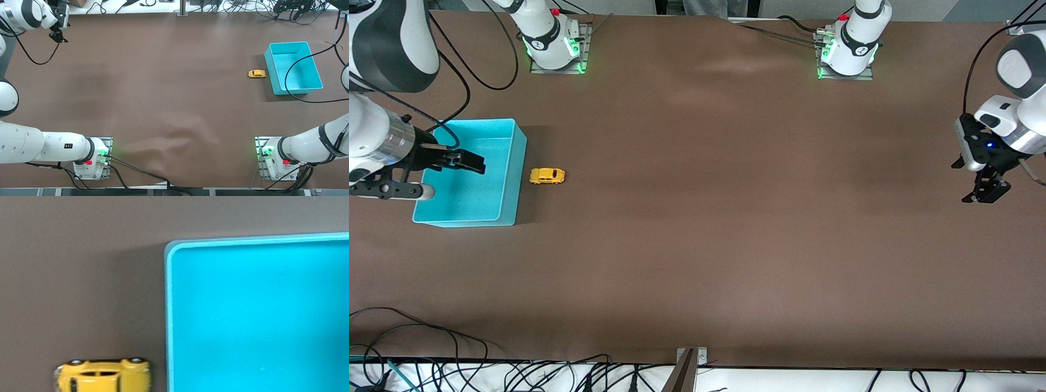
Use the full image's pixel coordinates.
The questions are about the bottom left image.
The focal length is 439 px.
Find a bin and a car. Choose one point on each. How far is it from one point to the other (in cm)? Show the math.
Bin: pixel (278, 363), depth ≈ 50.9 cm
Car: pixel (103, 380), depth ≈ 47.5 cm
Difference in the image plane ≈ 20.4 cm
Depth difference = 50.9 - 47.5 = 3.4 cm
Distance = √(difference in the image plane² + depth difference²) = √(20.4² + 3.4²) = 20.7 cm
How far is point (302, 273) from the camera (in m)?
0.481
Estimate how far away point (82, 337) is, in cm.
50.2
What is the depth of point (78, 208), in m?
0.464
